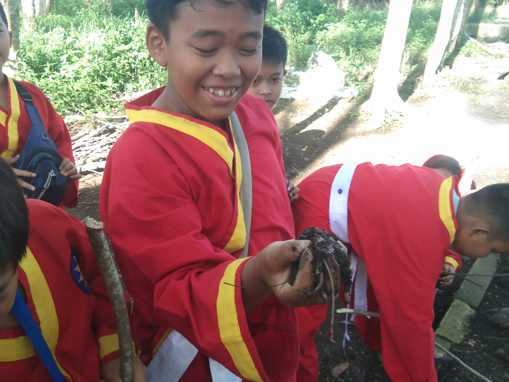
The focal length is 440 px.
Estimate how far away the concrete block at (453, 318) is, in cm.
285.5
